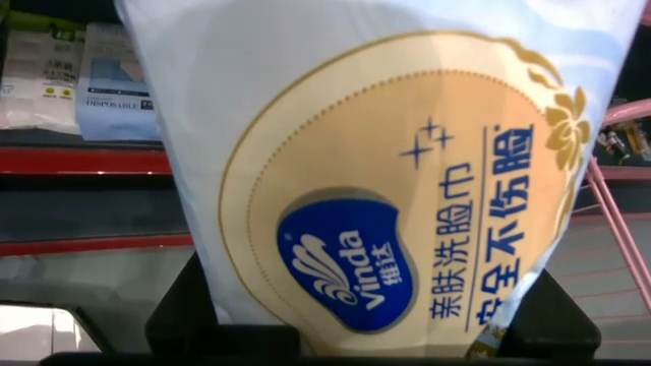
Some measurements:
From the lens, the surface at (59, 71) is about 0.481 meters away.
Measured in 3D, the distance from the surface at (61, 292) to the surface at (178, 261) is 0.252 meters.
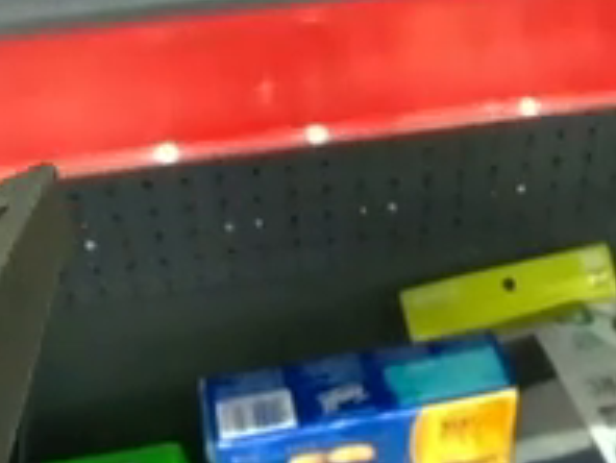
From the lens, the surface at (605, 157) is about 0.720 meters away.
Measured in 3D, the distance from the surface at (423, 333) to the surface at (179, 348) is 0.185 meters.
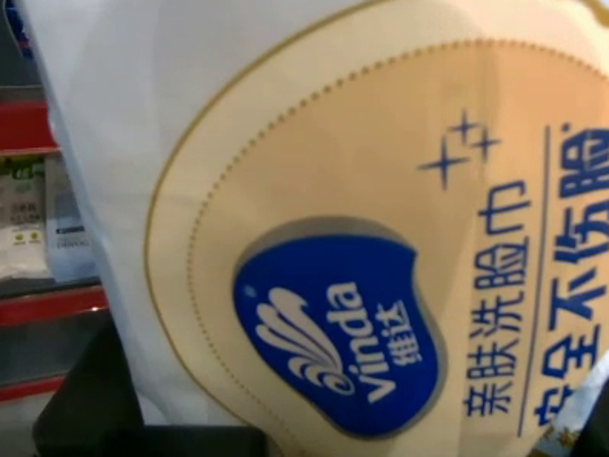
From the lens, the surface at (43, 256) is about 0.679 meters away.
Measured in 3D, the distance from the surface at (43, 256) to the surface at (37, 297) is 0.056 meters.
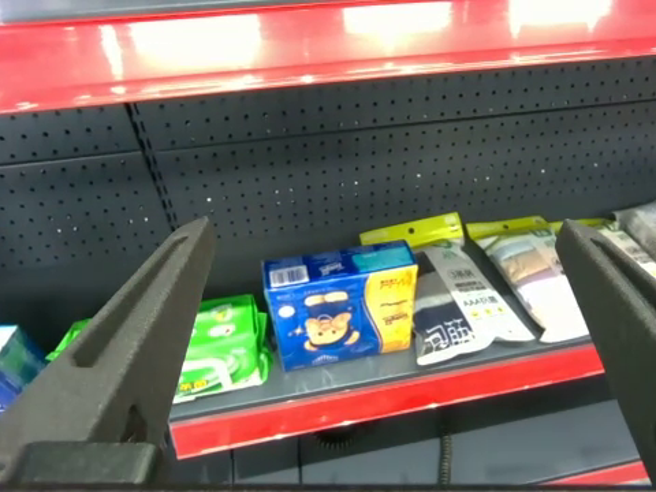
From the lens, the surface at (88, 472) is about 0.062 meters away.
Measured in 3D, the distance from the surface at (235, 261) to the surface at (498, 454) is 0.608 meters.
